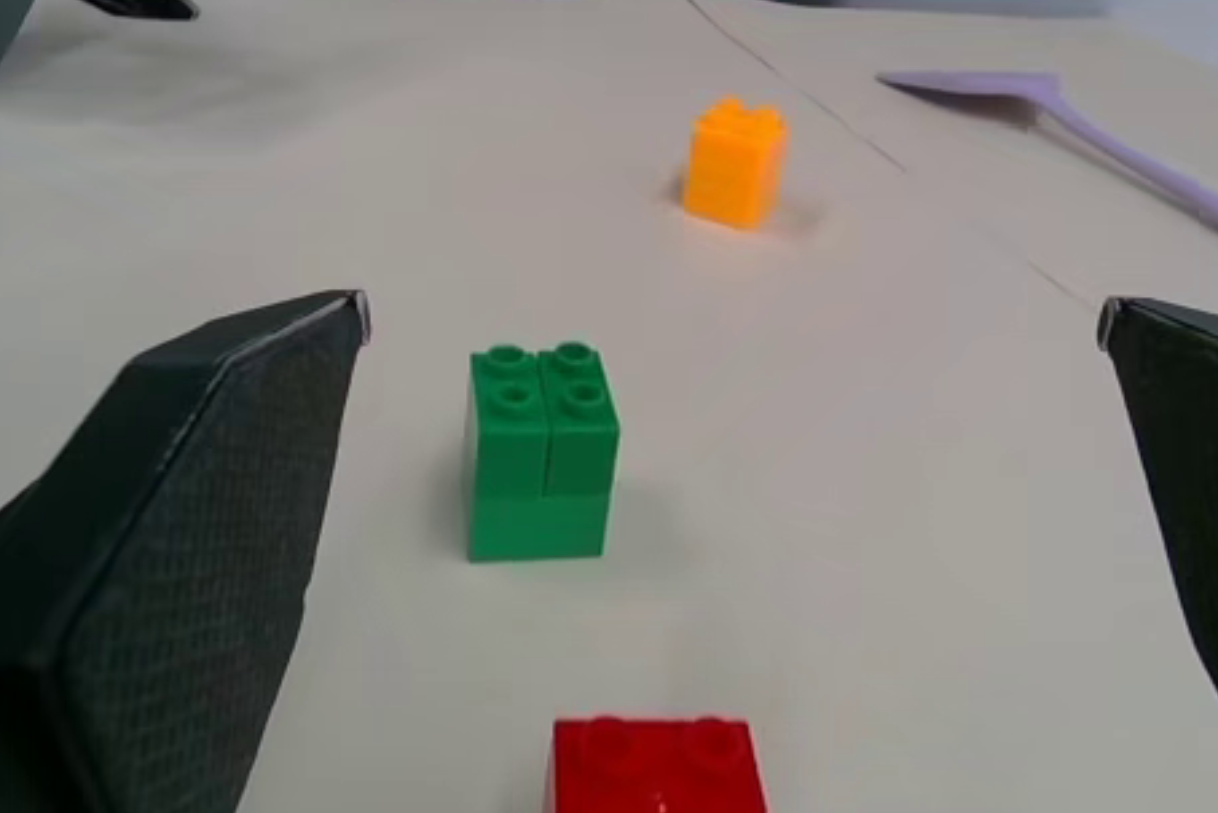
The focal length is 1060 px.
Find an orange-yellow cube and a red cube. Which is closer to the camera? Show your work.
Orange-yellow cube: at (741, 146), depth ≈ 40.6 cm
Red cube: at (658, 811), depth ≈ 14.9 cm
Compare the depths: 14.9 < 40.6
Answer: red cube
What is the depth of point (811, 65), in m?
0.641
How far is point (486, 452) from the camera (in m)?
0.223
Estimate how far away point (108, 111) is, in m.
0.420
